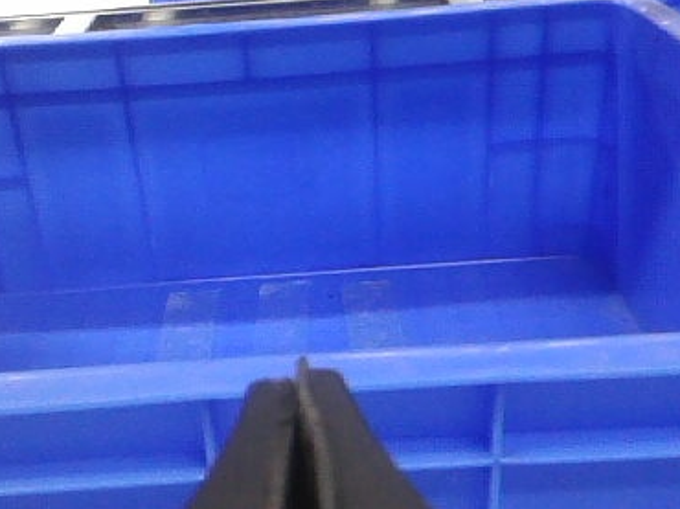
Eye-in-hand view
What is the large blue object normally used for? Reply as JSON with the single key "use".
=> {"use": "storing and carrying things"}
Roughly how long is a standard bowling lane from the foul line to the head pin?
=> About 18 metres (60 feet)
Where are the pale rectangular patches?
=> On the floor inside the bin
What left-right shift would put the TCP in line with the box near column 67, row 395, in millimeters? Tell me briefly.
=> Just about 53 millimeters left.
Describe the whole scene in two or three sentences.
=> A blue plastic bin with ribbed walls fills most of the view, and it looks empty apart from a few pale rectangular patches on its inside floor. The dark tips of a gripper reach in from the bottom of the photo. A strip of dark and light background shows along the top edge.
